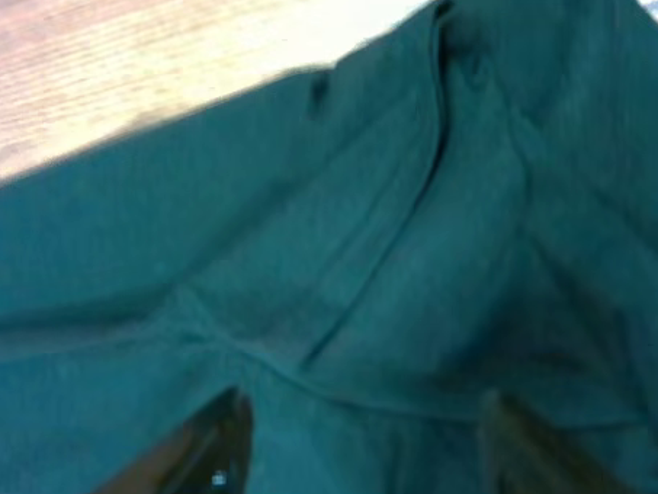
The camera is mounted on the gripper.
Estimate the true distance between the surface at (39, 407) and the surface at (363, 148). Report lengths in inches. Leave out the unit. 9.5
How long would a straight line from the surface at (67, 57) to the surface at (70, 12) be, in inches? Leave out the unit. 1.0
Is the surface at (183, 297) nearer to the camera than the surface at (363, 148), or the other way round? surface at (363, 148)
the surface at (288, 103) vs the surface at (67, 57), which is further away surface at (67, 57)
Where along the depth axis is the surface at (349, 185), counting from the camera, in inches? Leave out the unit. 8.6
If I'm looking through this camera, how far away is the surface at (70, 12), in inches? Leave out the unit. 11.0
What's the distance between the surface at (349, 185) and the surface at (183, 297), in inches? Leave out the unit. 4.2
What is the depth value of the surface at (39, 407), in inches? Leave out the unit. 11.3
